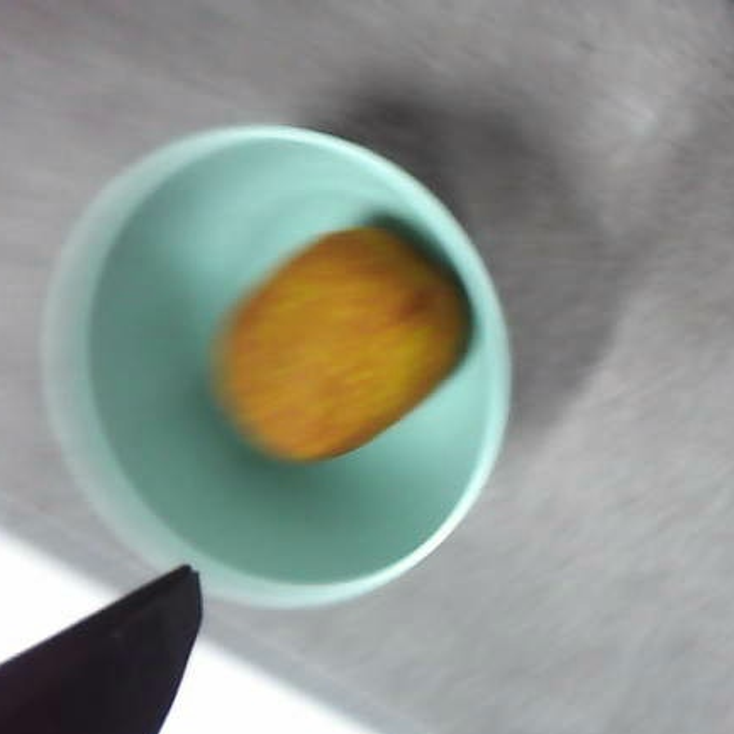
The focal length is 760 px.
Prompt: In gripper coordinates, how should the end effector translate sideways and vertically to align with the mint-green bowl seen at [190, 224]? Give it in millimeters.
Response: 81 millimeters to the left, then 42 millimeters up.

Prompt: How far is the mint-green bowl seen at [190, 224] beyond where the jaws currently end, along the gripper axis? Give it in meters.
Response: 0.112 meters.

